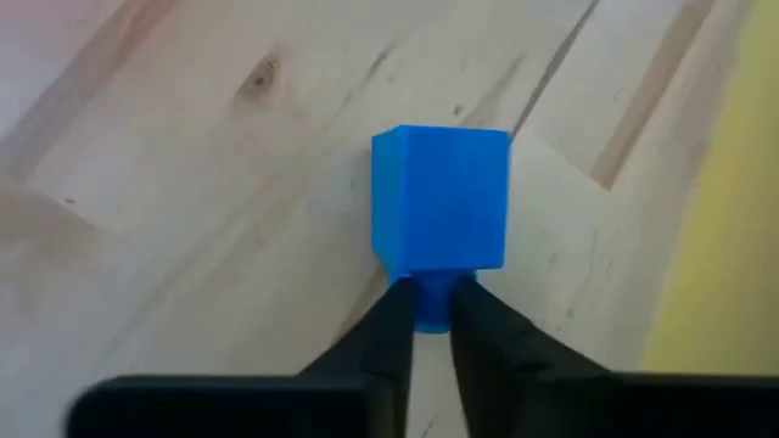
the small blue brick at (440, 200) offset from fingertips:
right: 0.1 in, up: 1.0 in and back: 0.0 in
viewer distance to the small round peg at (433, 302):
4.1 in
